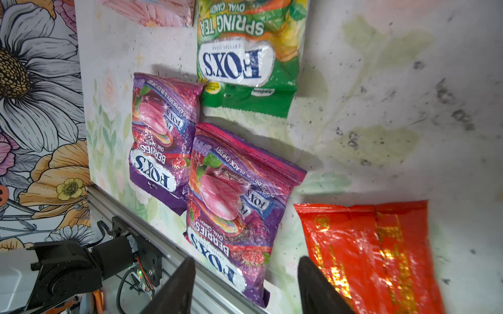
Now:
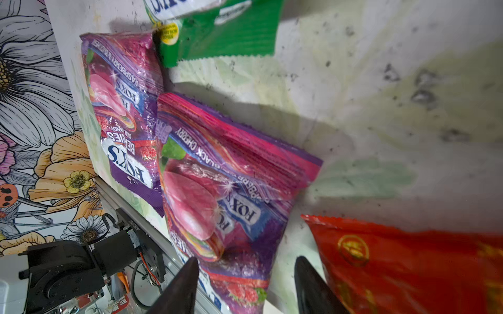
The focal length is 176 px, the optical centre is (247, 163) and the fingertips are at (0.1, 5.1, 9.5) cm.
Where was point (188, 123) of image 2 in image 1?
[222, 145]
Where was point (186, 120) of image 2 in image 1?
[220, 142]
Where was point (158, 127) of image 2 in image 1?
[199, 145]
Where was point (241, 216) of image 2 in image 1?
[255, 205]
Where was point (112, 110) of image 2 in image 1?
[151, 128]
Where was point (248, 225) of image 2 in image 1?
[261, 210]
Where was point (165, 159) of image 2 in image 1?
[205, 166]
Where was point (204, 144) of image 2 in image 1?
[236, 158]
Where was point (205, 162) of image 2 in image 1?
[235, 170]
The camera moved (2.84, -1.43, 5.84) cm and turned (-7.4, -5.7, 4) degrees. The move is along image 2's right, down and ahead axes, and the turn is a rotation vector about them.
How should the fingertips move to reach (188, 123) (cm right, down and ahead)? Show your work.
Match in image 1: (222, 145)
Lens distortion: small
With the camera's turn undone = (222, 145) rotated by (7.4, 5.7, -4) degrees = (237, 123)
Parallax in x = 237 − 188 = 49 px
Pixels from centre = 237 − 247 = -10 px
Depth = (focal length × move right − pixels from centre × move ahead) ÷ parallax = (176 × 2.84 − (-10) × 5.84) ÷ 49 = (499.84 − (-58.4)) ÷ 49 = 558.24 ÷ 49 = 11.4 cm
Right of the camera ≈ -3.8 cm
Down from the camera ≈ -2.4 cm
Offset = (right, down, depth) − fingertips = (-3.8, -2.4, 11.4) − (0.1, 5.1, 9.5) = (-3.9, -7.5, 1.9) cm
Between the fingers? no
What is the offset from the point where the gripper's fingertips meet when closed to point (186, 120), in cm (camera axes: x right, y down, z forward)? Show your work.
Match in image 1: (220, 142)
Lens distortion: small
With the camera's turn undone = (220, 142) rotated by (7.4, 5.7, -4) degrees = (235, 120)
Parallax in x = 235 − 186 = 49 px
Pixels from centre = 235 − 247 = -12 px
Depth = (focal length × move right − pixels from centre × move ahead) ÷ parallax = (176 × 2.84 − (-12) × 5.84) ÷ 49 = (499.84 − (-70.08)) ÷ 49 = 569.92 ÷ 49 = 11.6 cm
Right of the camera = (x − centre x) × depth ÷ focal length = (186 − 247) × 11.6 ÷ 176 = -4.0 cm
Down from the camera = (y − centre y) × depth ÷ focal length = (120 − 163) × 11.6 ÷ 176 = -2.8 cm
Offset = (right, down, depth) − fingertips = (-4.0, -2.8, 11.6) − (0.1, 5.1, 9.5) = (-4.1, -7.9, 2.1) cm
Between the fingers? no
